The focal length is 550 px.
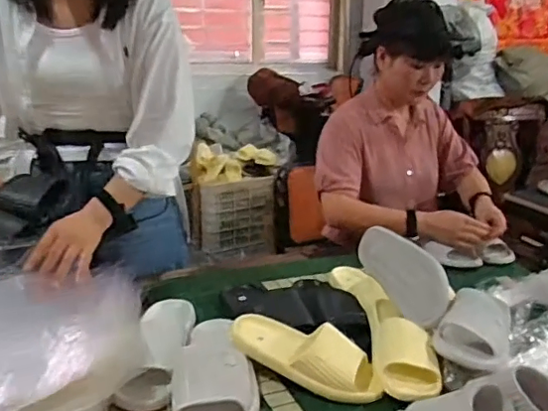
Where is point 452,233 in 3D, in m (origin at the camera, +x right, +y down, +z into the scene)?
(0.460, 0.073, 1.409)

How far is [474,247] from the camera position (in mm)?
1417

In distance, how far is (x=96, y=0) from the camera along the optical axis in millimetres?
1094

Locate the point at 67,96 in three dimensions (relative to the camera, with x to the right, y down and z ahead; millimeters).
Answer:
(-414, -218, 1130)

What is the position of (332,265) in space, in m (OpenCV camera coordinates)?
(0.136, 0.140, 1.286)

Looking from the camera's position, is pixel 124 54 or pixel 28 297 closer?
pixel 28 297

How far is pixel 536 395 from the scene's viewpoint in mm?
678

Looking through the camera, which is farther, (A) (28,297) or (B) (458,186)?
(B) (458,186)

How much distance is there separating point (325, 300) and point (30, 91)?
0.713 m

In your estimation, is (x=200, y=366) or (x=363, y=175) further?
(x=363, y=175)

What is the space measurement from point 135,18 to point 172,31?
7.3 centimetres

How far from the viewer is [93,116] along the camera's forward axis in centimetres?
114.2

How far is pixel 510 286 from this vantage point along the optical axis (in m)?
1.266

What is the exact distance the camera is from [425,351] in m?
0.872

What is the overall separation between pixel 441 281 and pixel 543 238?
0.807 metres

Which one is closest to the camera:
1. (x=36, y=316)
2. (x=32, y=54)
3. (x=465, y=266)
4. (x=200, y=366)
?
(x=200, y=366)

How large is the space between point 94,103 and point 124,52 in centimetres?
12.1

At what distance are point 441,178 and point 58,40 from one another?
124.2 cm

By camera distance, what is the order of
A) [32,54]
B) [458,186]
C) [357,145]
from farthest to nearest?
1. [458,186]
2. [357,145]
3. [32,54]

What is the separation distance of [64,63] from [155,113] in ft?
0.655

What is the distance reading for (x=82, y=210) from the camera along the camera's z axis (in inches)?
40.20

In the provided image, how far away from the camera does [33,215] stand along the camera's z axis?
105.2 cm

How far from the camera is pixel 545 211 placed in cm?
164.2
